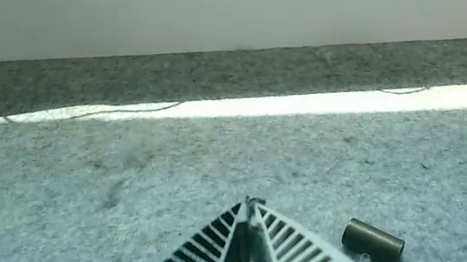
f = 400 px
- Tell me the distance from the viewpoint to the metal cylinder at pixel <363, 238>.
- 9.5 inches.
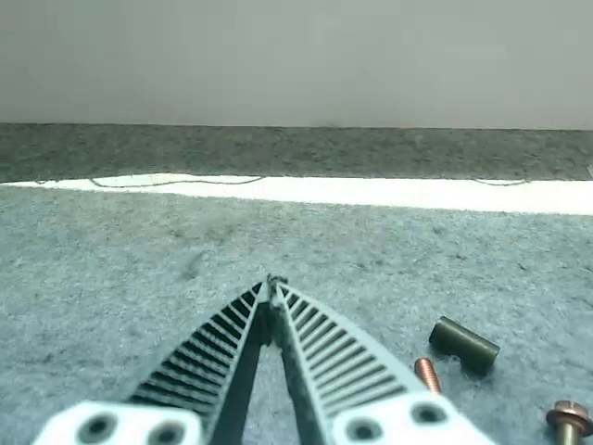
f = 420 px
- Tell me the distance from the viewpoint to the metal cylinder at pixel <476, 352>.
- 8.9 inches.
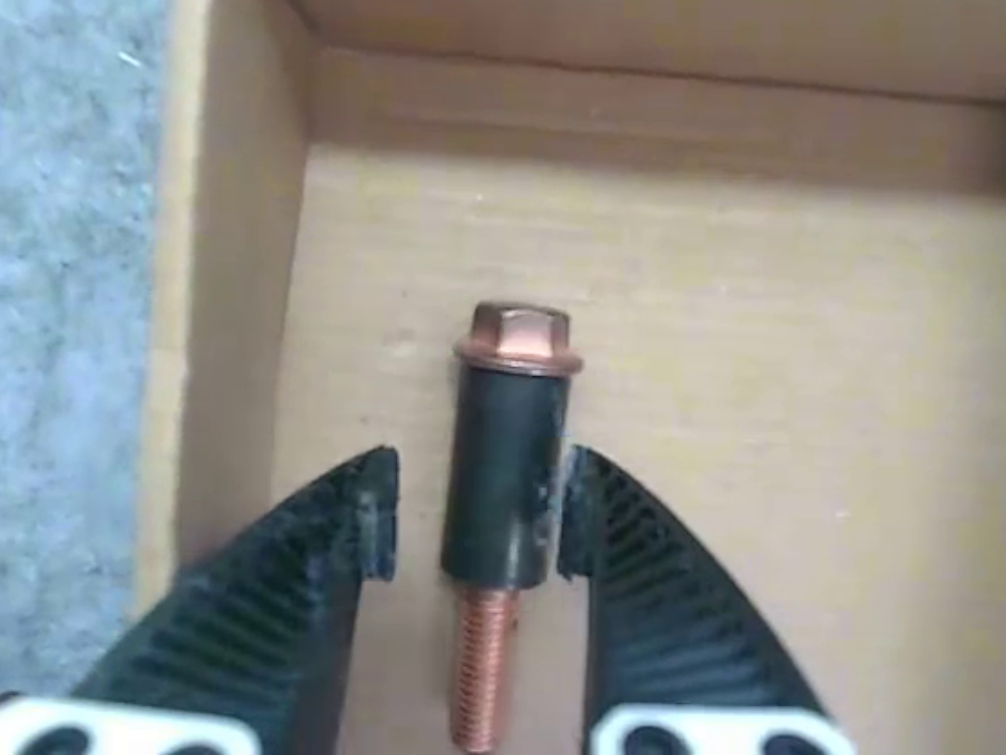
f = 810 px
- Tell me the distance from the viewpoint to the short dark metal sleeve at pixel <508, 425>.
- 4.9 inches.
